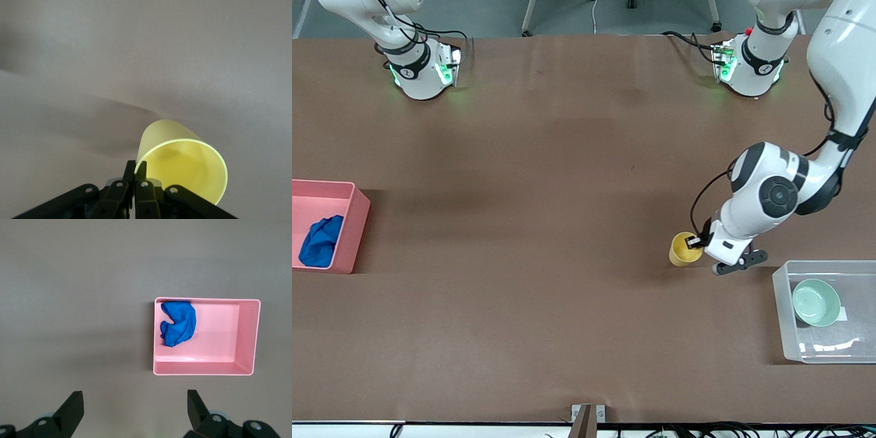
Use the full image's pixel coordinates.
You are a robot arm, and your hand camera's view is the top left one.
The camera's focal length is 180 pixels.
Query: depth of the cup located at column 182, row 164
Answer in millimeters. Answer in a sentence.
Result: The cup located at column 182, row 164 has a depth from the camera of 210 mm.
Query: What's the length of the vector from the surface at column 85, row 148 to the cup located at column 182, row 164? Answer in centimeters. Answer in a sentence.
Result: distance from the surface at column 85, row 148 to the cup located at column 182, row 164 is roughly 13.2 cm
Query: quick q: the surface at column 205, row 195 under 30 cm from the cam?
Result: yes
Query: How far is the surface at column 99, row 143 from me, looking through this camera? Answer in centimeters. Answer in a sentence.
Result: The camera is separated from the surface at column 99, row 143 by 24.4 cm.
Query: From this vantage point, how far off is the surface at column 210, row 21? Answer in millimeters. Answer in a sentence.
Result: In camera coordinates, the surface at column 210, row 21 has a depth of 219 mm.
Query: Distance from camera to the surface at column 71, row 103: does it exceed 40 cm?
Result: no
